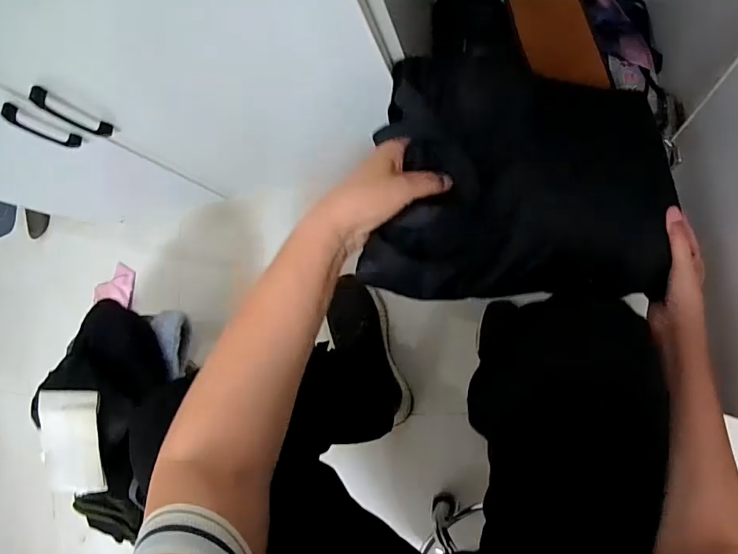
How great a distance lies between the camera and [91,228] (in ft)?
3.168

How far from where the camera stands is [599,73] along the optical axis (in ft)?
1.849

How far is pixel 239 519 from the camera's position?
0.281 m

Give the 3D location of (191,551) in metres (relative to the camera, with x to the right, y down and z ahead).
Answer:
(-0.105, 0.147, 0.223)

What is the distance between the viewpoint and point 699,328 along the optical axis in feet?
1.134

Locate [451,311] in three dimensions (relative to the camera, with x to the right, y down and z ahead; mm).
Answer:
(198, 82, 1148)

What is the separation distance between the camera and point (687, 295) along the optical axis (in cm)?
35.6

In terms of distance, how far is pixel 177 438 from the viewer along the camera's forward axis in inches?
11.66

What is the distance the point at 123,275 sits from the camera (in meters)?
0.930

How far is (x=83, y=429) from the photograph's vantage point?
45.4cm

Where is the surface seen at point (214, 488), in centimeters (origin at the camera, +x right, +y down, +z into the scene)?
(-10.4, 13.2, 27.9)

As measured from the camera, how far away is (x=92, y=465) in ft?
1.481
